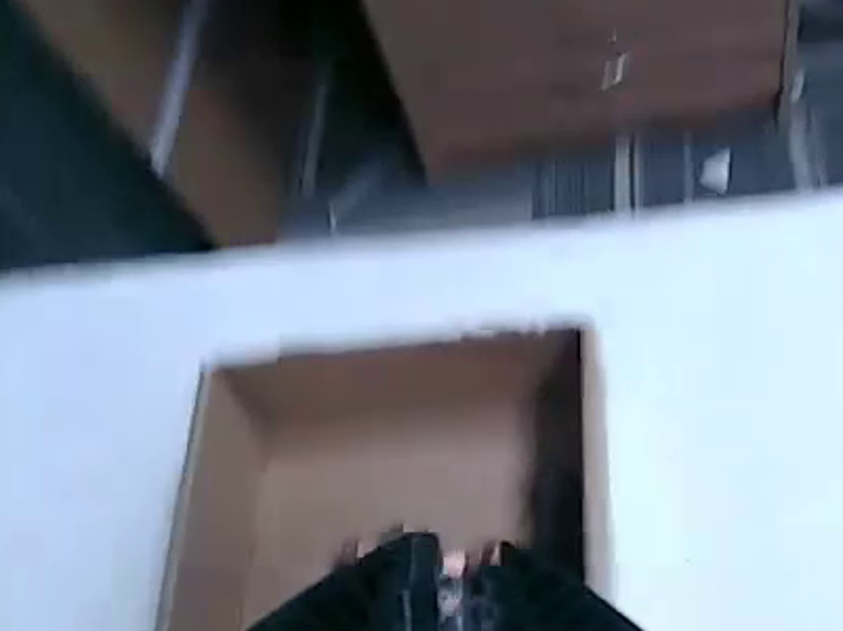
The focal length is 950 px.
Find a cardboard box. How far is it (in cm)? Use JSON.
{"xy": [461, 440], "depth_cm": 39.0}
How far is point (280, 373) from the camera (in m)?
0.374
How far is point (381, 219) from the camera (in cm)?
139.1
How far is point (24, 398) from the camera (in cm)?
45.5
